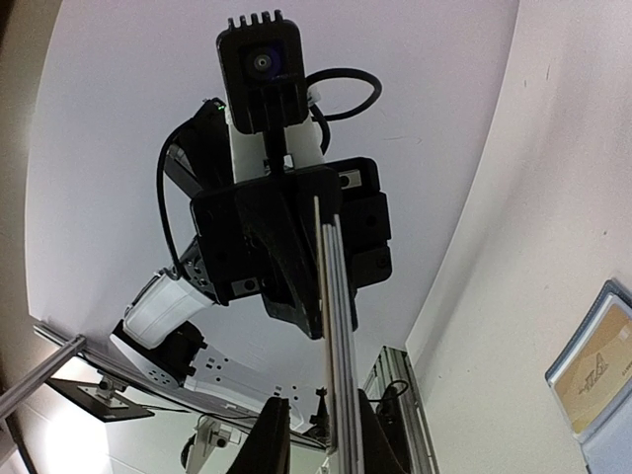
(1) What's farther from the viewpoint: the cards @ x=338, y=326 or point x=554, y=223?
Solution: Point x=554, y=223.
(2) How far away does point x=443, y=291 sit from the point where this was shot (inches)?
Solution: 21.4 inches.
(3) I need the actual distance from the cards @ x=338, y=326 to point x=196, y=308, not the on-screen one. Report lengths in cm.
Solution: 27.3 centimeters.
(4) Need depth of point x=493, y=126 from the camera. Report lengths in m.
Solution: 0.503 meters.
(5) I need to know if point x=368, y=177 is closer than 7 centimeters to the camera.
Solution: Nope.
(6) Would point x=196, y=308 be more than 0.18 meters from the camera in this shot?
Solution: Yep.
